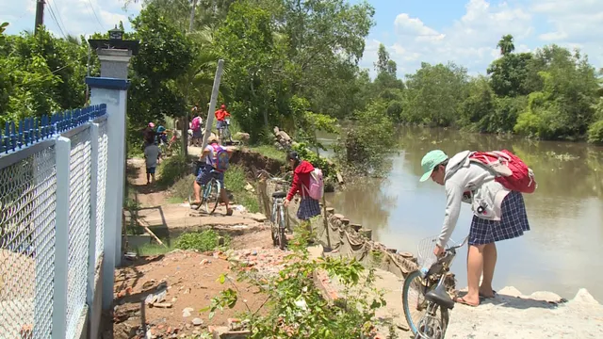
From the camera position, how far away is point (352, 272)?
3863mm

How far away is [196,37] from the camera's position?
64.3 ft

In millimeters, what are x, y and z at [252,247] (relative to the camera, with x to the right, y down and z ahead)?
(-738, 1182, 8445)

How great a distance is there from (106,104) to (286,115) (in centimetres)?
1508

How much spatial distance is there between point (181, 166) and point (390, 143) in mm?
9976

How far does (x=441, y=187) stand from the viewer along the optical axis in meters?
21.9

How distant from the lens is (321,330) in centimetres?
360

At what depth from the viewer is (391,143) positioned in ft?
73.2

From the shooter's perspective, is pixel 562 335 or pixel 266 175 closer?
pixel 562 335

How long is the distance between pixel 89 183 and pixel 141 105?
8.96 meters

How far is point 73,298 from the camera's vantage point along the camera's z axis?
12.1 feet

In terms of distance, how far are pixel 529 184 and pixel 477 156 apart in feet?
1.44

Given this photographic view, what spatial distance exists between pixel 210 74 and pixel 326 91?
1368cm

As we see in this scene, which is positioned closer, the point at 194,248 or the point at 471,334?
the point at 471,334

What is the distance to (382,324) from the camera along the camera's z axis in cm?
423

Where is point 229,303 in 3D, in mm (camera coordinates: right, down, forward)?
(-492, 917, 3791)

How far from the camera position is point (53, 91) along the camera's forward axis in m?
10.2

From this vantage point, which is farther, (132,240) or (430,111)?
(430,111)

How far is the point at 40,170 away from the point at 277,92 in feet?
59.4

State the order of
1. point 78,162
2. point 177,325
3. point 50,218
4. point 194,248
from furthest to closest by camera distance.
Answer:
point 194,248 > point 177,325 > point 78,162 > point 50,218

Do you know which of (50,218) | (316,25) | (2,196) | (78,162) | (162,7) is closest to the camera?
(2,196)

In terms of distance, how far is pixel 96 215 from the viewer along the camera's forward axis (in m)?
4.77

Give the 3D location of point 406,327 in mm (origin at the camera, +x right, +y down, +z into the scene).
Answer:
(956, 1437, 5055)
